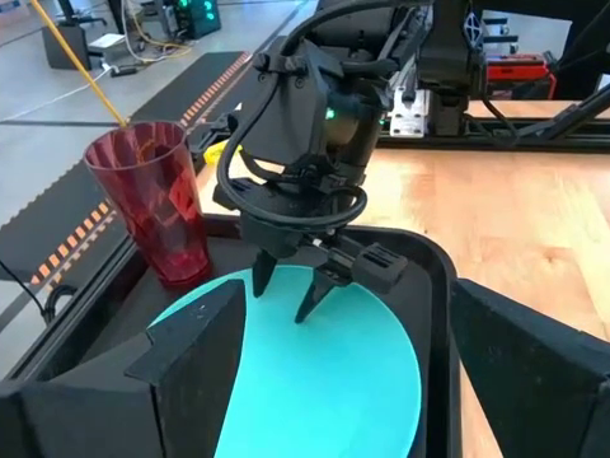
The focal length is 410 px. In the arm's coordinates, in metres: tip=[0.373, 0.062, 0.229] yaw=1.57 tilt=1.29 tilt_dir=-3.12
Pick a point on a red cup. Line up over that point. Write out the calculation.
Red cup: at (153, 197)
Where the gripper would land: below the image
Offset right in the image ≈ -0.163 m
Offset up in the image ≈ 0.237 m
Image right, in the arm's axes = (cos(yaw), sin(yaw)) = (cos(1.57), sin(1.57)) = (0.001, 1.000)
Image up, in the arm's axes = (-sin(yaw), cos(yaw)) = (-1.000, 0.001)
Move = offset right × image right + offset up × image up = -0.163 × (0.001, 1.000) + 0.237 × (-1.000, 0.001) = (-0.237, -0.163) m
New position = tip + move = (0.373, 0.062) + (-0.237, -0.163) = (0.136, -0.101) m
Length of the move = √((-0.237)² + (-0.163)²) = 0.288 m
Lined up to begin with (within 0.02 m)? 0.288 ≥ 0.02, so no
